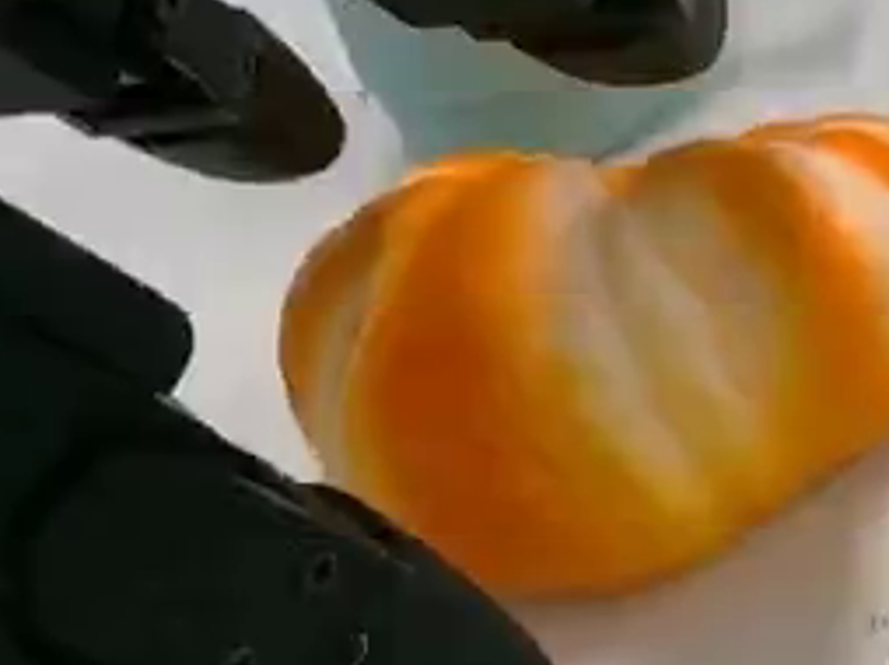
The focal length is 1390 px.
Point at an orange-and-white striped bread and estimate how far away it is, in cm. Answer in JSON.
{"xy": [638, 337], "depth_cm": 17.6}
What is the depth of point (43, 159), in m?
0.41
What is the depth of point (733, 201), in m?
0.18
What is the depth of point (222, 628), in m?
0.10
